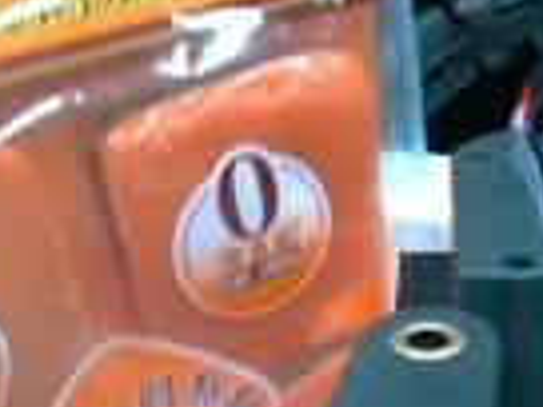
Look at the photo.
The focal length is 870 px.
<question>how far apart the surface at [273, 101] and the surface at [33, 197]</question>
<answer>about 5cm</answer>
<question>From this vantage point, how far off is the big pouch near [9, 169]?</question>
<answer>about 16cm</answer>
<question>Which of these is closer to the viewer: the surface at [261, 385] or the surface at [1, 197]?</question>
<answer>the surface at [1, 197]</answer>
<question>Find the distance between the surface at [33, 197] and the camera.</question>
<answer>about 16cm</answer>
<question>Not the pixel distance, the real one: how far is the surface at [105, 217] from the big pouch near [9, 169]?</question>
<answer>about 2cm</answer>
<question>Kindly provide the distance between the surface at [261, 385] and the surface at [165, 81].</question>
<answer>about 7cm</answer>
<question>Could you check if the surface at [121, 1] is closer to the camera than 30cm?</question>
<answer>yes</answer>
